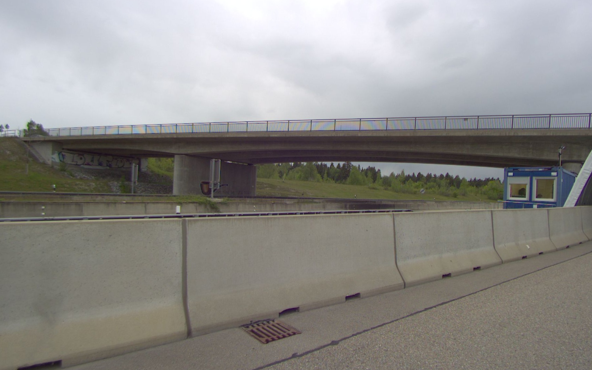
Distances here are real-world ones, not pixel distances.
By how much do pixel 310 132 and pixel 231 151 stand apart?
11.8 meters

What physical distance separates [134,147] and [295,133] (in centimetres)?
2501

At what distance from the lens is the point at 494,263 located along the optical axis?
7349mm

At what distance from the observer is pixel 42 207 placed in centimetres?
1738

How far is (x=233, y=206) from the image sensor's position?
25.8 metres

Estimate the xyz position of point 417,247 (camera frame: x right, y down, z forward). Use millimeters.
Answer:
(2131, 1066, 5993)

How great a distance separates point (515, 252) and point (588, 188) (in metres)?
11.9

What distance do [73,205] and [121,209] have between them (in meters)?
2.45

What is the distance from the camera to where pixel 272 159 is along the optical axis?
1965 inches

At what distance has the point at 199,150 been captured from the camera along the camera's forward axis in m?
42.4

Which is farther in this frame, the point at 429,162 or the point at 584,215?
the point at 429,162

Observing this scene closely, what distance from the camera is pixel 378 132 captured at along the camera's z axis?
3207cm

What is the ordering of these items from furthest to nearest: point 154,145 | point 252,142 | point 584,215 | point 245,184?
point 245,184 > point 154,145 > point 252,142 > point 584,215

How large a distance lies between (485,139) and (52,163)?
58439mm

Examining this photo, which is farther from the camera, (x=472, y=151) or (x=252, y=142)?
(x=252, y=142)

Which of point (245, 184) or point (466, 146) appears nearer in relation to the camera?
point (466, 146)

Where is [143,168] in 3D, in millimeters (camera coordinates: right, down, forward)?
(-27799, -2947, 61888)

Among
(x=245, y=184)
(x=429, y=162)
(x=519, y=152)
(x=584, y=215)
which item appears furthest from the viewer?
(x=245, y=184)

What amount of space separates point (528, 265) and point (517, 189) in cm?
1574

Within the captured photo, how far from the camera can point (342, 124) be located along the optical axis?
33.5 meters

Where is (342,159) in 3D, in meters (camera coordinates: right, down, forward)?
(6.19, -3.28, 45.89)

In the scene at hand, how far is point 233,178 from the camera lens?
48835mm

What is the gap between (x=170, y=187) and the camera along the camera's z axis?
172 ft
